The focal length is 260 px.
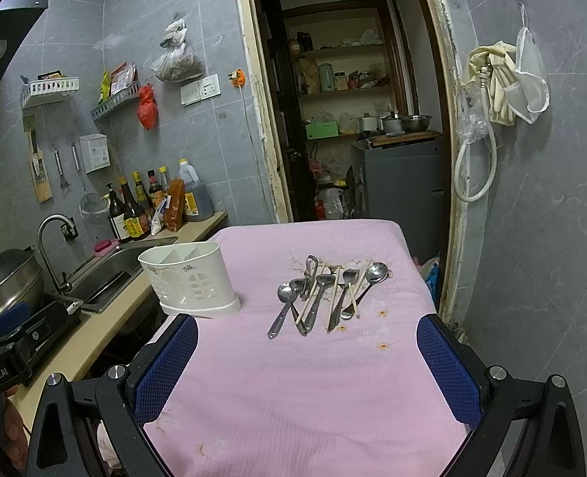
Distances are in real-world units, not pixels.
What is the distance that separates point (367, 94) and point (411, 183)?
1160 mm

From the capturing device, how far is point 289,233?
68.6cm

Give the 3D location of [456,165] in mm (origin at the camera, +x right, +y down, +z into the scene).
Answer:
(520, -238, 692)

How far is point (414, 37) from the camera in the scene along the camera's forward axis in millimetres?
1222

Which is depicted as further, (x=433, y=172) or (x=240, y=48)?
(x=433, y=172)

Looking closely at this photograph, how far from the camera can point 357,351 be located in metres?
0.324

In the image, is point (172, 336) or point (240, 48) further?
point (240, 48)

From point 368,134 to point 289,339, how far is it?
190.7 centimetres

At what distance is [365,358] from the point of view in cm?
31.0

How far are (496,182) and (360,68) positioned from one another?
1662 millimetres

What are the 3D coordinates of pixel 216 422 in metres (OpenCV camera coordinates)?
(-0.094, 0.216, 0.242)

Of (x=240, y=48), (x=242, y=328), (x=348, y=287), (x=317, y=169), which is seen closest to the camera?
(x=242, y=328)

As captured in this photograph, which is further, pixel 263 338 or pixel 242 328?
pixel 242 328

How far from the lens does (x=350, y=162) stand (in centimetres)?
210.5

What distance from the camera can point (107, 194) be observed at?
944mm

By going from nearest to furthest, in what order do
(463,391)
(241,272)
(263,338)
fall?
(463,391) < (263,338) < (241,272)

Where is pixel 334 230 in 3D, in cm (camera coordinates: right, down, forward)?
(10.7, -2.2, 66.8)

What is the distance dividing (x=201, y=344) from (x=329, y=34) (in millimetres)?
2370

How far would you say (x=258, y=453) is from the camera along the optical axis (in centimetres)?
20.3

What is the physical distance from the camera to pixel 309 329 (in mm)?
385

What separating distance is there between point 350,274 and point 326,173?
67.99 inches

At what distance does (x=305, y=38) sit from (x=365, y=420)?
234.8 cm

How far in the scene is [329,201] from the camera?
74.61 inches
